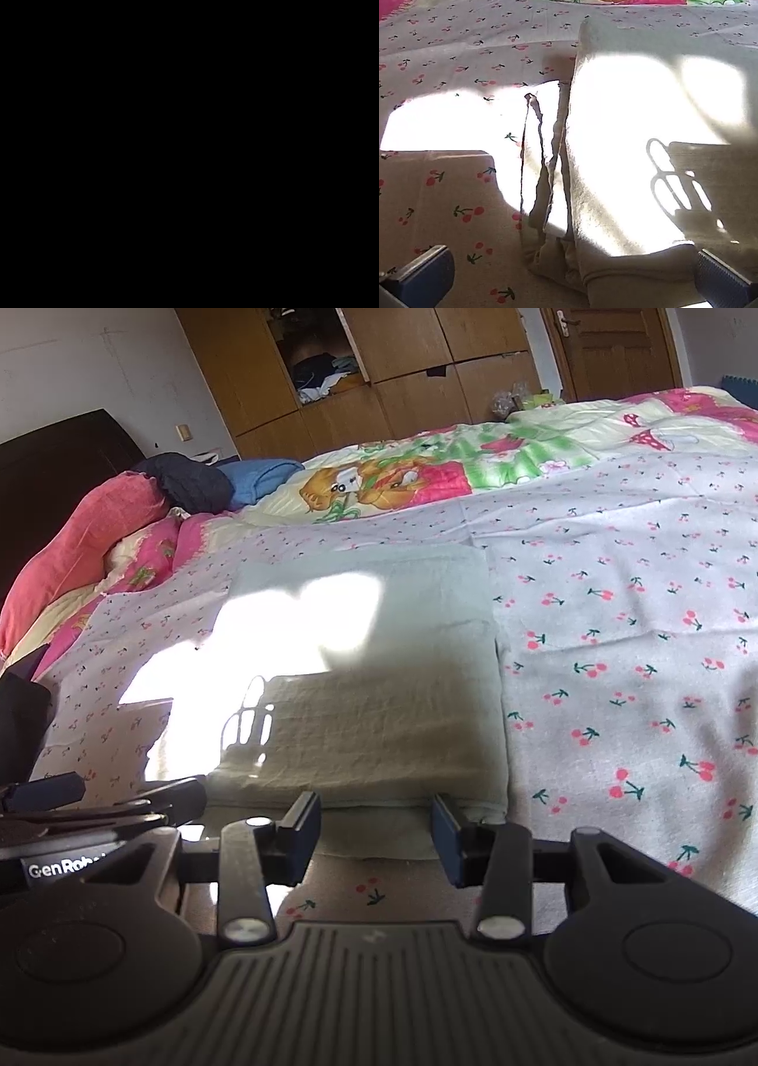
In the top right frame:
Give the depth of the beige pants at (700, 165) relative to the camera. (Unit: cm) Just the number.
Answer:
20.5
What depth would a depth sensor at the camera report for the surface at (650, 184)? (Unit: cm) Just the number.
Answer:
18.7
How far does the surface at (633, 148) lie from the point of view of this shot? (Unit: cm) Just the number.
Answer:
20.5
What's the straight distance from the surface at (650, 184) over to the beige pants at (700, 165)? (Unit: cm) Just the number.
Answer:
3.7
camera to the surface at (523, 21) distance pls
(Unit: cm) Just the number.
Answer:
44.0
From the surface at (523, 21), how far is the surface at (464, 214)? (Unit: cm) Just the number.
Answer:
29.7
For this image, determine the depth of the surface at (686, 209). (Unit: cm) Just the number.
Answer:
18.0
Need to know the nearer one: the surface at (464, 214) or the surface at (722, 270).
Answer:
surface at (722, 270)
